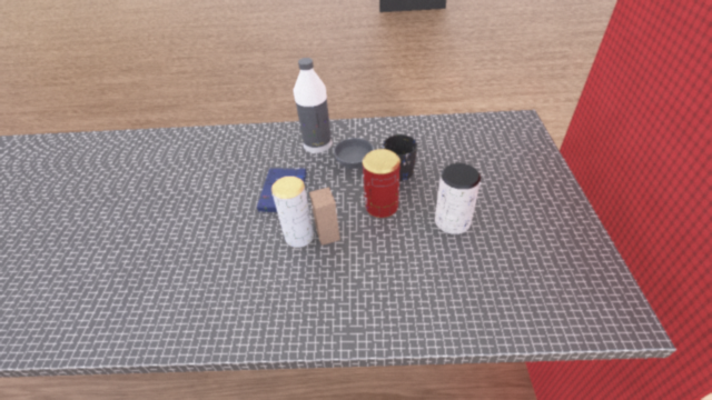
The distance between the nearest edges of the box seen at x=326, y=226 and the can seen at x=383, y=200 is 69 mm.
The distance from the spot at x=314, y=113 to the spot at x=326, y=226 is 279 mm.
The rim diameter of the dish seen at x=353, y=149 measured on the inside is 85 mm.
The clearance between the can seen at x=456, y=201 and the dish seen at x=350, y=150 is 198 mm.
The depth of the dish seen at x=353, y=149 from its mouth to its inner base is 18 mm.
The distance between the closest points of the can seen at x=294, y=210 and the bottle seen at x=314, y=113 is 227 mm.
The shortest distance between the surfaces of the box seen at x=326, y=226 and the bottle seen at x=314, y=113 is 228 mm.
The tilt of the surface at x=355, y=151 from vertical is 88 deg.
